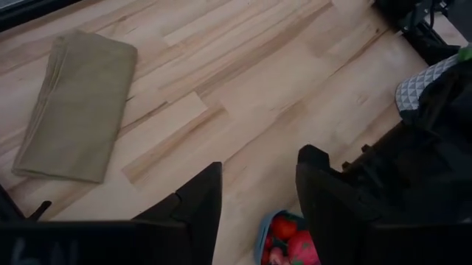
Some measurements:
Q: lateral offset of the tan cloth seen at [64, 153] from the end effector's fingertips. I need it in centimetres. Just the number. Count left as positive.
Answer: 26.6
What forward advance puts the fingertips level with the tan cloth? I need it in centimetres. Just the number.
Answer: 22.1
